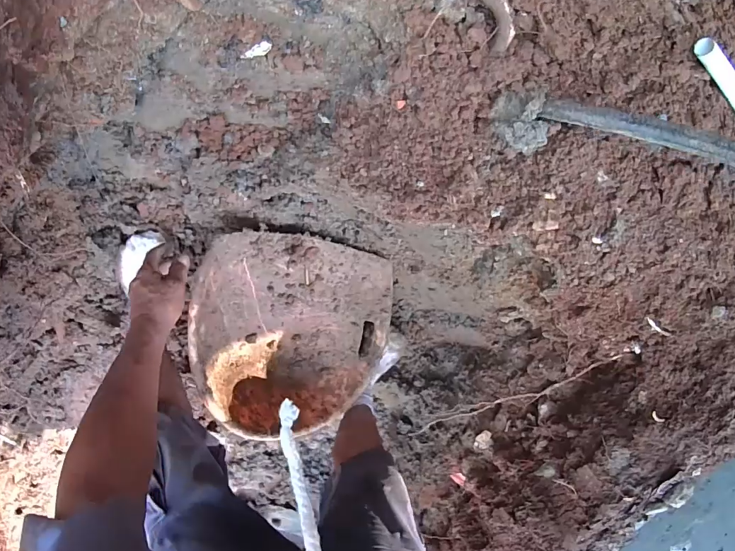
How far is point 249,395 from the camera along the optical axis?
0.88 metres

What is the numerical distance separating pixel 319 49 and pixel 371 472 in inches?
26.33

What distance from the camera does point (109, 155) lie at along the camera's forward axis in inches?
23.12

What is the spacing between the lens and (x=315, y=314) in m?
0.91

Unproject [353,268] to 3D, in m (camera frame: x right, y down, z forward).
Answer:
(-0.026, -0.014, 0.857)

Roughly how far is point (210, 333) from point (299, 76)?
0.48 meters

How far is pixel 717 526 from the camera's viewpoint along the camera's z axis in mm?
436

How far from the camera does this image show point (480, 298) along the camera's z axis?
78.2cm

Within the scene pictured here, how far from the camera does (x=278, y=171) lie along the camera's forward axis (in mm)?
685

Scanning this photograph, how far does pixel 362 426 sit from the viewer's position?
86.7 cm

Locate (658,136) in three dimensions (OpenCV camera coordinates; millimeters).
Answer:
(280, -134, 335)

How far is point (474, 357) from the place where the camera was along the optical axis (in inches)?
34.79

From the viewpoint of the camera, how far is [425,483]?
3.087ft

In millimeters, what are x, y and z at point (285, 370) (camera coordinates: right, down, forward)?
(-182, 212, 945)

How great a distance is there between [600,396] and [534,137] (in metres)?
0.44

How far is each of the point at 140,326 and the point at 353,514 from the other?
1.410 ft

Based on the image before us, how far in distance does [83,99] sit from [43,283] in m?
0.38

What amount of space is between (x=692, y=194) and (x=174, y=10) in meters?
0.66
